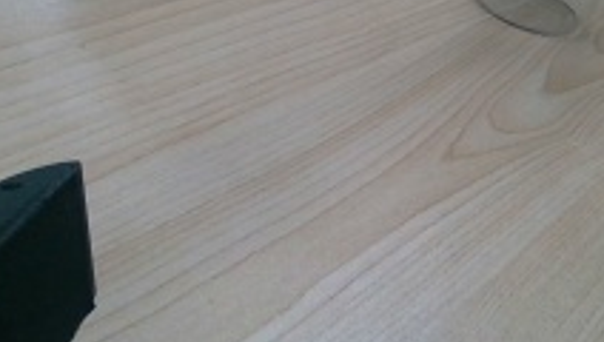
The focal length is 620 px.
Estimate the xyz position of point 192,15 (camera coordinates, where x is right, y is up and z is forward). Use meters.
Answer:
(-0.045, 0.064, 0.253)

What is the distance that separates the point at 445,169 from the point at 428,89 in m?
0.046

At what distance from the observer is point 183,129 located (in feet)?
0.661

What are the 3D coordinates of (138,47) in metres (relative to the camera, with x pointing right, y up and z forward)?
(-0.061, 0.047, 0.230)

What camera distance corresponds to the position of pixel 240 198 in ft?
0.604

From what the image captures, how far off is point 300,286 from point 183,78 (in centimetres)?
9.5

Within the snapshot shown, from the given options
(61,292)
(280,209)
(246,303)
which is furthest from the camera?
(280,209)

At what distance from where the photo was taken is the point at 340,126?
0.708 feet

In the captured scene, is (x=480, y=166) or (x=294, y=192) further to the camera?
(x=480, y=166)

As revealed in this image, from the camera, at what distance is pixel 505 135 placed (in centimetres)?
22.9

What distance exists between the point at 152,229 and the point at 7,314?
0.098m

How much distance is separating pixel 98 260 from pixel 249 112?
7.7 cm

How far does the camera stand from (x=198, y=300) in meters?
0.156

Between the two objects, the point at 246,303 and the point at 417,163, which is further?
the point at 417,163

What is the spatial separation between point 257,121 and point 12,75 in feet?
0.275

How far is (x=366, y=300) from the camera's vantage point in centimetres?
16.5

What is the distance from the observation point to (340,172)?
0.655ft

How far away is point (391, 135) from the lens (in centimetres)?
21.8

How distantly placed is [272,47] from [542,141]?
110 millimetres

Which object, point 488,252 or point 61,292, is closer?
point 61,292

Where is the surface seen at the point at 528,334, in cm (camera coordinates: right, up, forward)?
(6.0, -4.4, 16.6)

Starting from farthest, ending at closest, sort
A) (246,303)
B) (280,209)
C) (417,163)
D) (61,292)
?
(417,163) > (280,209) > (246,303) > (61,292)

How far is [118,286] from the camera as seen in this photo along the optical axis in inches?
6.12
